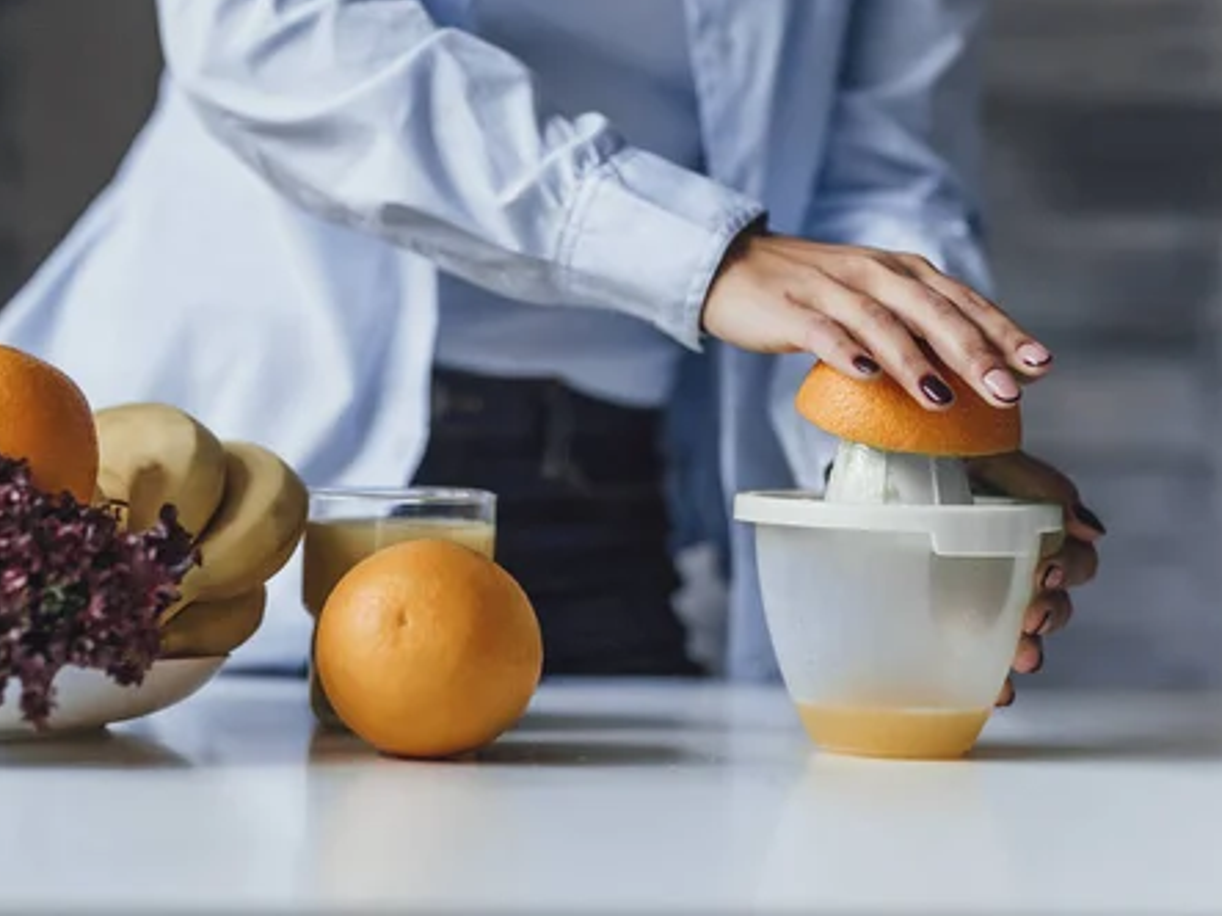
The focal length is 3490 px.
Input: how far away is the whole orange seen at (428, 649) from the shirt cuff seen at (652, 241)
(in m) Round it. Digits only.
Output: 0.34
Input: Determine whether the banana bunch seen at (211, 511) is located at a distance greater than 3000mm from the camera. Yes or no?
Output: no
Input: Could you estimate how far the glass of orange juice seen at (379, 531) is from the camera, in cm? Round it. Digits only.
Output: 140
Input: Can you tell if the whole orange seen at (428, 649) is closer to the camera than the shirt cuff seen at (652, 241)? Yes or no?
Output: yes
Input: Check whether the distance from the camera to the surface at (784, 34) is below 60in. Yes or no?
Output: no
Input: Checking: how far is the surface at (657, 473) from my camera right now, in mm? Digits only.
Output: 1949
